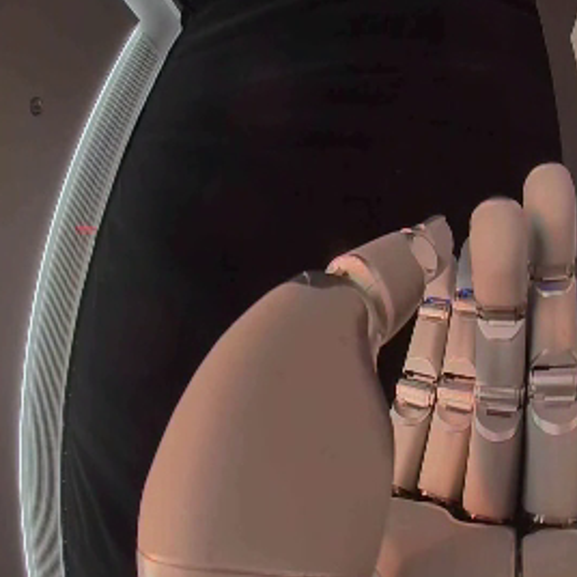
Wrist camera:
1. Of the spot at pixel 463,190 and the spot at pixel 218,72, which lies nearer to the camera? Format: JSON
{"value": "spot at pixel 463,190"}
2. I need to know which is nearer the camera, the spot at pixel 108,224 or the spot at pixel 302,145. Format: JSON
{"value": "spot at pixel 302,145"}
3. For the spot at pixel 201,117 and the spot at pixel 227,201, whose distance to the camera is larger? Format: JSON
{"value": "spot at pixel 201,117"}
